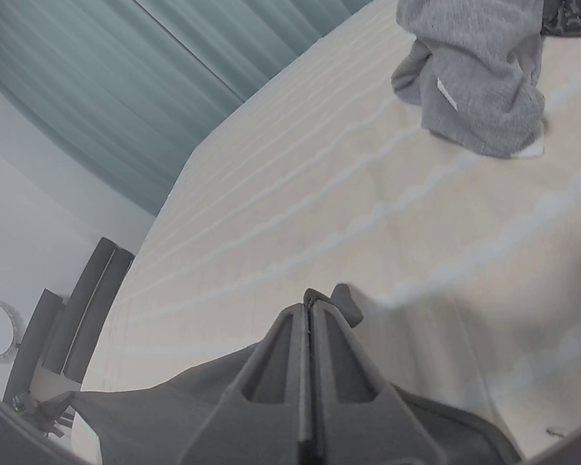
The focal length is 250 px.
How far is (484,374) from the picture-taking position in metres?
0.109

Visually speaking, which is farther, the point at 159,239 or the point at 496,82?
the point at 159,239

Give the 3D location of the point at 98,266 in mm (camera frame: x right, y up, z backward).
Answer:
(-1628, -354, -1867)

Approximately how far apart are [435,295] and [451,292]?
10 millimetres

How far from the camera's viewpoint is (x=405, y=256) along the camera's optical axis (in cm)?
17.9

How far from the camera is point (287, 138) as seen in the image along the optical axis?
454mm

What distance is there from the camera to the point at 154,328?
0.440m

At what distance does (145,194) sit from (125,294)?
1839 mm

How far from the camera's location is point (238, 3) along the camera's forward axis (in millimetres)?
918

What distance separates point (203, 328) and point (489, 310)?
12.49 inches

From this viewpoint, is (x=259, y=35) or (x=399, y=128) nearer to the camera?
(x=399, y=128)

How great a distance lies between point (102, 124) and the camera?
1626 mm

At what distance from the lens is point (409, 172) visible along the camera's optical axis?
0.210 m

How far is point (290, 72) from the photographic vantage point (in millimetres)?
774

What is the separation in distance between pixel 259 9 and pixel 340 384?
1.451 meters

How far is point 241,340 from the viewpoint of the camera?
0.263 meters

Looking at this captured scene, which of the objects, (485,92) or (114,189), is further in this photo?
(114,189)

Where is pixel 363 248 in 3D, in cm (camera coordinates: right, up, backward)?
(6.2, -1.5, -21.1)

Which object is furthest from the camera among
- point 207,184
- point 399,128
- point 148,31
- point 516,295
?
point 148,31

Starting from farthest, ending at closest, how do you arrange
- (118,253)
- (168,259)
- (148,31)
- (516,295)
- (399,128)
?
(118,253) > (148,31) > (168,259) > (399,128) > (516,295)

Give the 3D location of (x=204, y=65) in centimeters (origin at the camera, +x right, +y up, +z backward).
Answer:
(-52.6, 95.2, -121.7)

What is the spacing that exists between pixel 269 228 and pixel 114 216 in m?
2.470

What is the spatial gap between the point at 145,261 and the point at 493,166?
863 millimetres
